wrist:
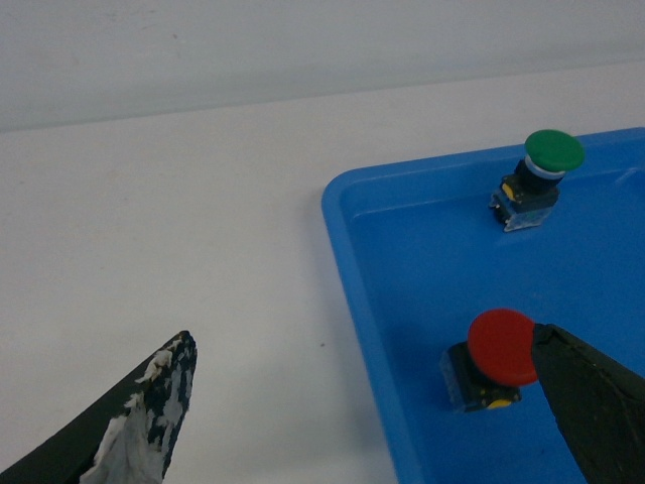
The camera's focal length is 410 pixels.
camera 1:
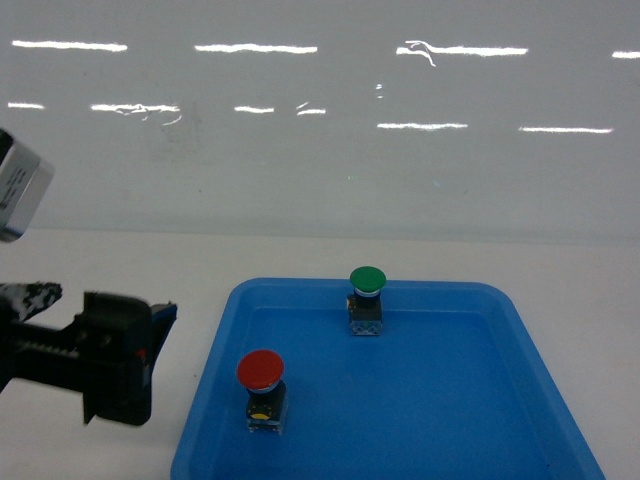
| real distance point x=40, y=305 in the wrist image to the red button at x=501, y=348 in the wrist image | 11.4 inches |
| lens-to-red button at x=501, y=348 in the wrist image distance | 7.5 inches |
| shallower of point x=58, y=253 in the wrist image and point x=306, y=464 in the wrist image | Point x=306, y=464 in the wrist image |
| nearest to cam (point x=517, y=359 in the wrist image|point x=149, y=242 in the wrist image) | Point x=517, y=359 in the wrist image |
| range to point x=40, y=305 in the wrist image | 10.8 inches |
